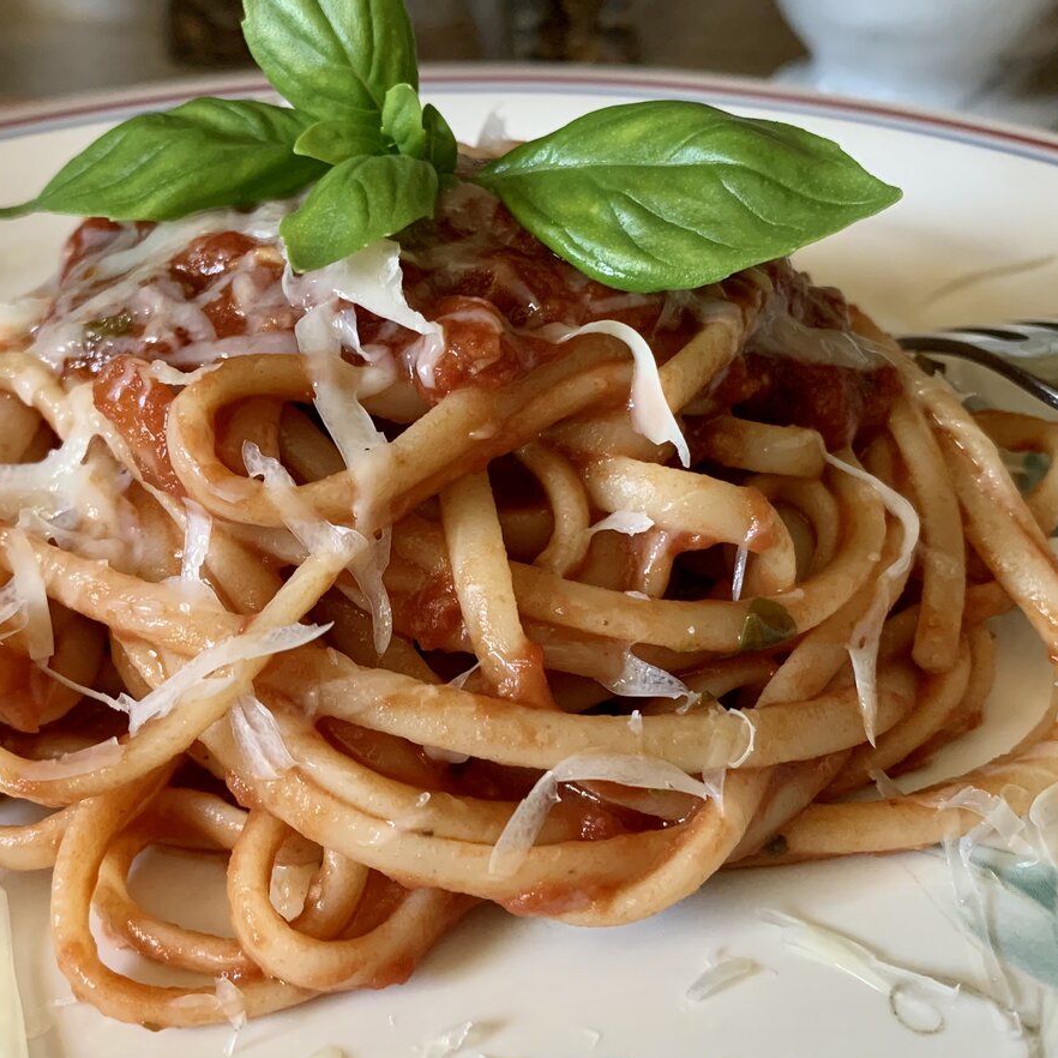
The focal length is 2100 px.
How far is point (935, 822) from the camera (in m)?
0.21
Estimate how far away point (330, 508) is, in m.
0.22
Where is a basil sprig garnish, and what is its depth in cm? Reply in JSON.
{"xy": [406, 150], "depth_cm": 22.6}
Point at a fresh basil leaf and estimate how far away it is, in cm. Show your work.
Location: (680, 193)
Endpoints: (478, 181), (900, 193)
Size in pixels = √((900 - 478)² + (193 - 181)²) = 422 px
Real size ≈ 4.3 cm
Depth = focal length · real size / size in pixels = 2100 · 4.3 / 422 = 21.4 cm
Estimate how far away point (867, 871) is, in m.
0.21
